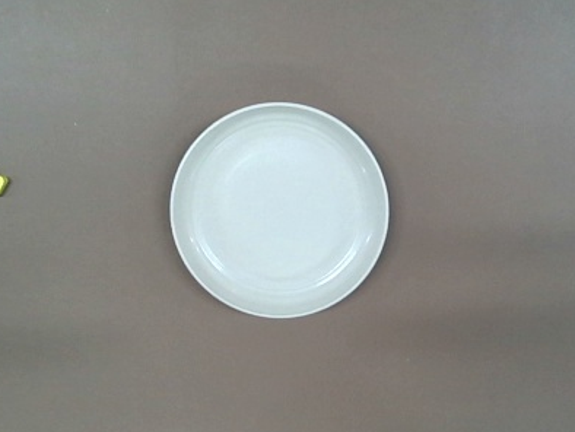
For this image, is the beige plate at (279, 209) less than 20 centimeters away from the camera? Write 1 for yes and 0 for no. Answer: 0
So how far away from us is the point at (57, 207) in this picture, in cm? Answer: 54.2 centimeters
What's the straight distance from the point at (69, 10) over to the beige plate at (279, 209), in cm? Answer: 25.2 centimeters
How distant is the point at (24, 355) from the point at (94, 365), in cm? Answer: 7.1 centimeters
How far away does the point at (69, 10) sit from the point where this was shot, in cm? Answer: 51.2 centimeters
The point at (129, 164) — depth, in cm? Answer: 53.4 centimeters
